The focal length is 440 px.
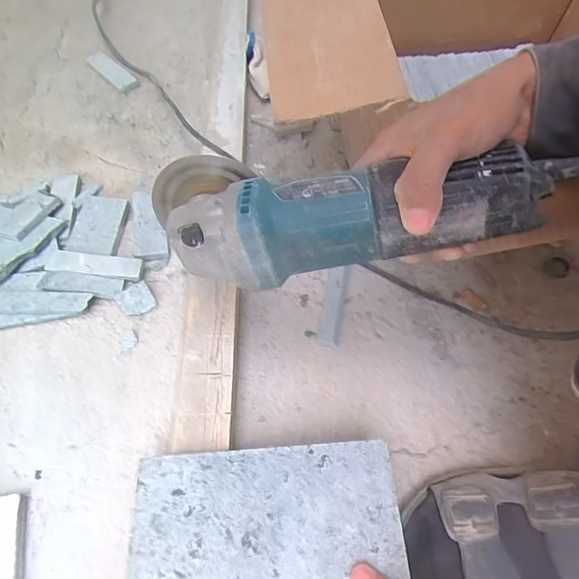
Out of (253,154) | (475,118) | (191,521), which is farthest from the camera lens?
(253,154)

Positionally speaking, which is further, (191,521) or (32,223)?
(32,223)

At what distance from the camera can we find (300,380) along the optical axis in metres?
0.439

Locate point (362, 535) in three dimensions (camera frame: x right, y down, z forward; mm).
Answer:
(52, 175, 313)

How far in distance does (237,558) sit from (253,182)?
0.263m

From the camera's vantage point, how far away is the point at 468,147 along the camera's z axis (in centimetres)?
24.8

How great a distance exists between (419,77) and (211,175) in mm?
323

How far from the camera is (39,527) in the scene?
36.9cm

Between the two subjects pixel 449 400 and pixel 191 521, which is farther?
pixel 449 400

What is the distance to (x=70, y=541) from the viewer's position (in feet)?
1.195

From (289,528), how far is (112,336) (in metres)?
0.262

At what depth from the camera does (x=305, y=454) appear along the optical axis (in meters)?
0.345

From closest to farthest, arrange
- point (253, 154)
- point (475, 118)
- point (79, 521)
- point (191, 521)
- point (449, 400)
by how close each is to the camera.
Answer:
point (475, 118) → point (191, 521) → point (79, 521) → point (449, 400) → point (253, 154)

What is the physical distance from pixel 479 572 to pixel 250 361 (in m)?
0.255

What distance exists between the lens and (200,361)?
40.7 cm

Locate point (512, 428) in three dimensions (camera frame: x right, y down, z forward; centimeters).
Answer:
(21.3, 13.3, 42.1)

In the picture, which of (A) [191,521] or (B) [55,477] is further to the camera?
(B) [55,477]

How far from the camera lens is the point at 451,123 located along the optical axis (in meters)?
0.244

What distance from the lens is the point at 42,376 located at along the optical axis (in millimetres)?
435

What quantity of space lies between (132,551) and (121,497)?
0.236 ft

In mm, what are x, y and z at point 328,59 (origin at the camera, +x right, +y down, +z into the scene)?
(33, -196, 376)

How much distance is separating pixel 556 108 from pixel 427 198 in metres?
0.107

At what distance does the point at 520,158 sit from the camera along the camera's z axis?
0.257 metres
